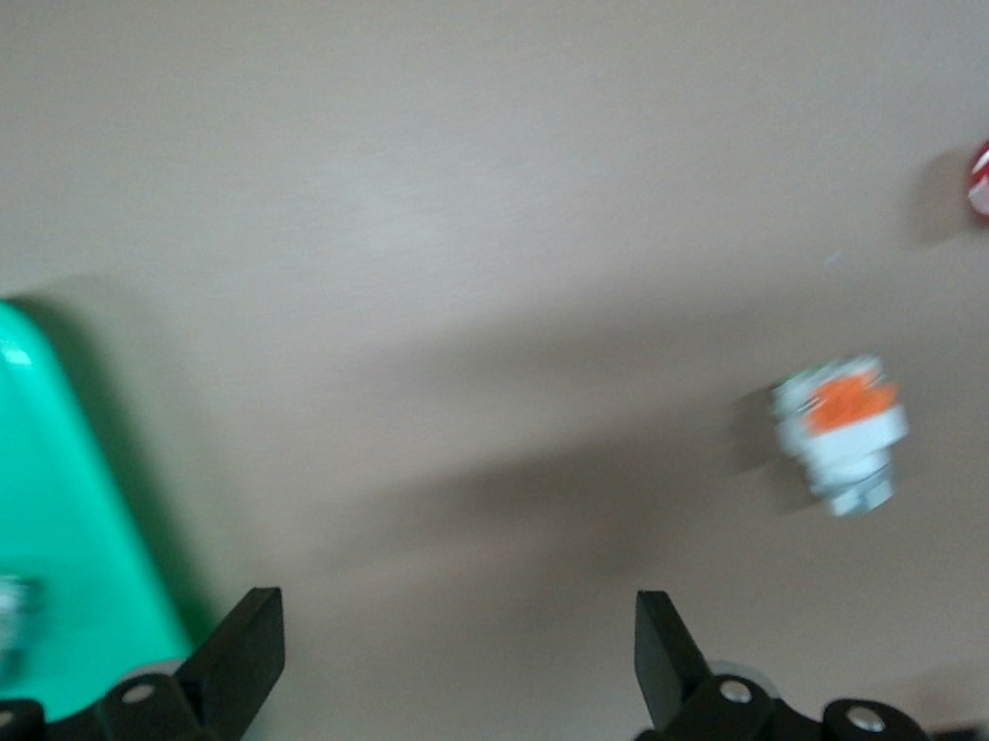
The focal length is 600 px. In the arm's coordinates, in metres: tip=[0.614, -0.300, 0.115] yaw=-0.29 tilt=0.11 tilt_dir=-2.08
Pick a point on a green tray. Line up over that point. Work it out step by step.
Green tray: at (104, 621)
Spot straight below the gripper: (483, 457)
Offset right in the image: about -0.192 m
Offset up in the image: about -0.081 m
Image right, in the arm's axes = (cos(yaw), sin(yaw)) = (cos(-0.29), sin(-0.29)) = (0.958, -0.286)
Image up, in the arm's axes = (-sin(yaw), cos(yaw)) = (0.286, 0.958)
Move = offset right * image right + offset up * image up = -0.192 * (0.958, -0.286) + (-0.081) * (0.286, 0.958) = (-0.207, -0.023) m
New position = tip + move = (0.614, -0.300) + (-0.207, -0.023) = (0.407, -0.323) m
Distance to move = sqrt((-0.207)^2 + (-0.023)^2) = 0.208 m
Lined up before moving (within 0.02 m)? 0.208 >= 0.02, so no
